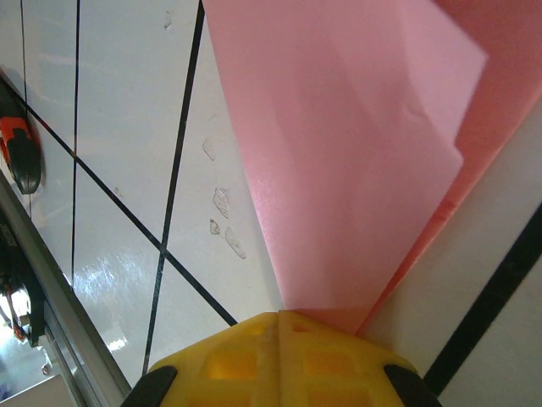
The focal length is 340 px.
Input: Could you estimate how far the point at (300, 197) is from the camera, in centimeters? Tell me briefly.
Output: The point at (300, 197) has a depth from the camera of 8.3 centimeters.
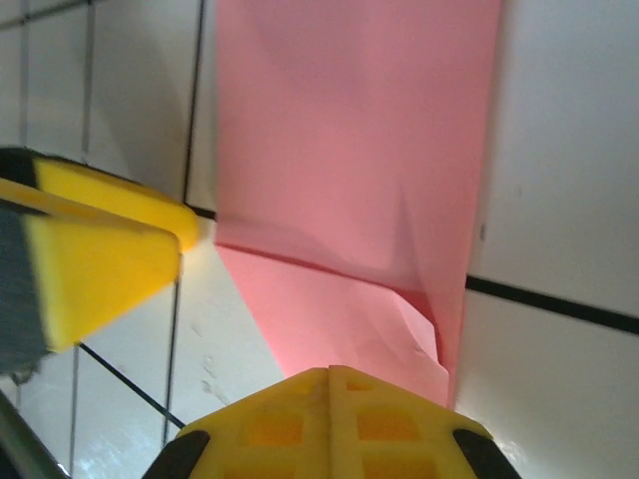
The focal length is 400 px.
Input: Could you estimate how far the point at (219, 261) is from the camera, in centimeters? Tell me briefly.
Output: The point at (219, 261) has a depth from the camera of 16.0 centimeters.
